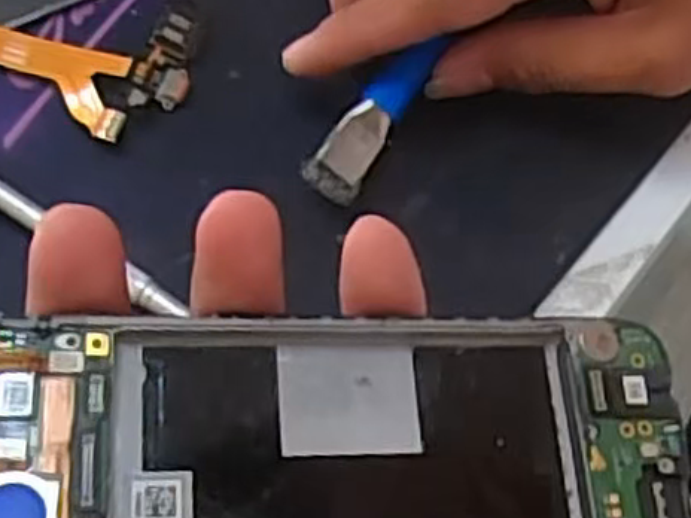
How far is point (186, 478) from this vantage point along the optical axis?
6.91 inches

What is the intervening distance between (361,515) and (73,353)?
56mm

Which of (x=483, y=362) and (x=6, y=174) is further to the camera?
(x=6, y=174)

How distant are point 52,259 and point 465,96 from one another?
17.0 centimetres

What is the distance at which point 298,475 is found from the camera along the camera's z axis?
0.180m

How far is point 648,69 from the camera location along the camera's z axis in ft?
0.924

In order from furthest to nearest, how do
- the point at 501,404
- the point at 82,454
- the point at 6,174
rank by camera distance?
the point at 6,174
the point at 501,404
the point at 82,454

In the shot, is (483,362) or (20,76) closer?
(483,362)

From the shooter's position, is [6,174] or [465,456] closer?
[465,456]

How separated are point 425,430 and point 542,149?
5.86 inches

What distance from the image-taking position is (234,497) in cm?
17.6

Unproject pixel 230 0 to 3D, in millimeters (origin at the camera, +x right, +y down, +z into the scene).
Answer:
(-38, -86, 342)

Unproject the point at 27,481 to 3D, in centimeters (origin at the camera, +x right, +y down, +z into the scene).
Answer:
(-5.0, 3.5, 16.5)

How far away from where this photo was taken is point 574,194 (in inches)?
12.16

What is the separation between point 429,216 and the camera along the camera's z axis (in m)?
0.304

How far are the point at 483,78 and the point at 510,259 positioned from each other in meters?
0.055

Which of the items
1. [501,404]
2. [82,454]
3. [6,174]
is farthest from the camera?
[6,174]

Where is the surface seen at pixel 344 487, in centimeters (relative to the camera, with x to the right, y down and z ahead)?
(0.0, 4.0, 18.1)

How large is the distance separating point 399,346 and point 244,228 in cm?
3.7

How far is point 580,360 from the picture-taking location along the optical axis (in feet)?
0.642

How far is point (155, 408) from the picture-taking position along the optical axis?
0.179 m

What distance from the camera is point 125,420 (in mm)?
177

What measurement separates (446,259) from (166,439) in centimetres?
14.0
